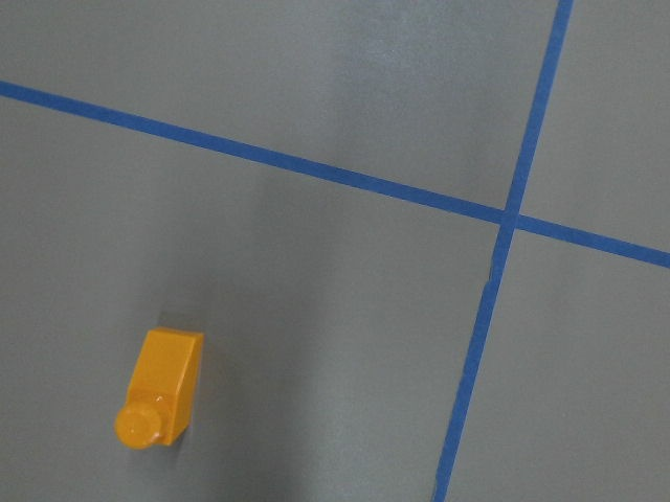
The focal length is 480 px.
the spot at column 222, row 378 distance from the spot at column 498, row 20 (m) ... 0.306
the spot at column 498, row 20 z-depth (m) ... 0.328
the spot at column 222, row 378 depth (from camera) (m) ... 0.326
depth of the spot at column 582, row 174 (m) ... 0.326
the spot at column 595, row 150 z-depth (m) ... 0.326
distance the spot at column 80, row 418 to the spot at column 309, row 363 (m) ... 0.159
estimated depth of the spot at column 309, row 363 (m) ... 0.326
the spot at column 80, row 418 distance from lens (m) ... 0.325
